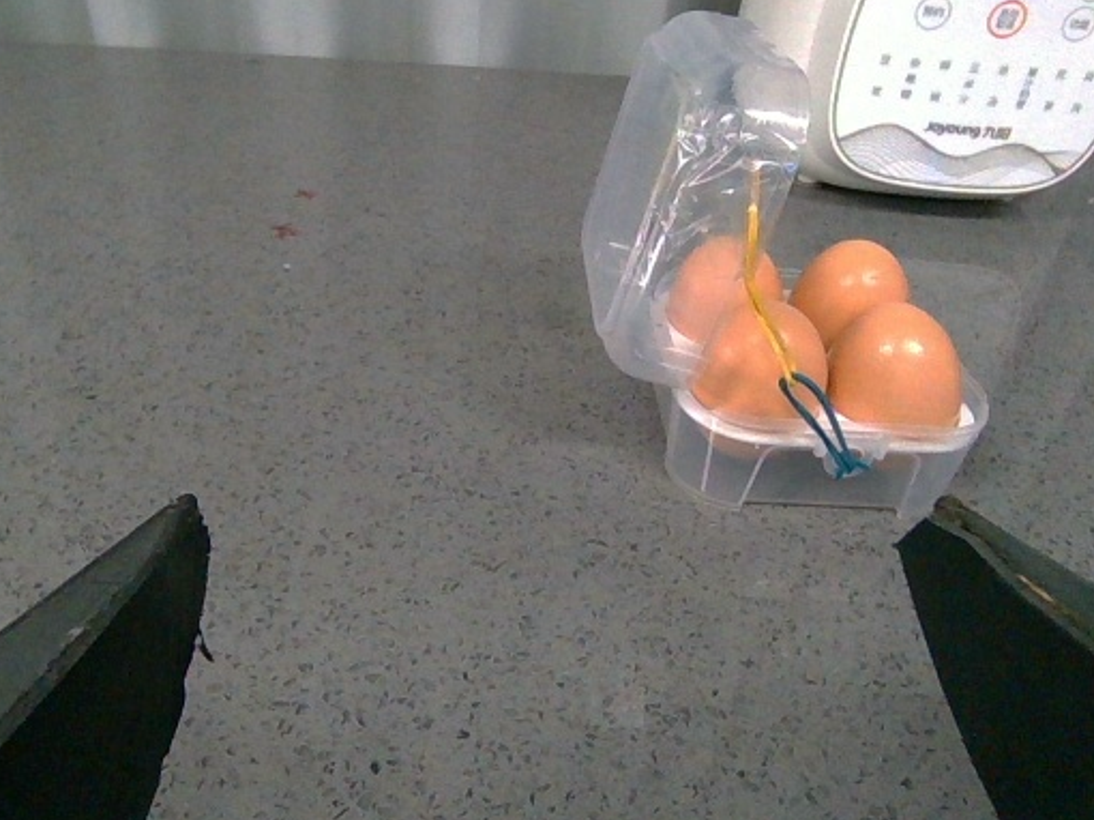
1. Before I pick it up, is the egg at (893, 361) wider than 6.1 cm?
Nope.
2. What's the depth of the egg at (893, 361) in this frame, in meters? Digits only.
0.255
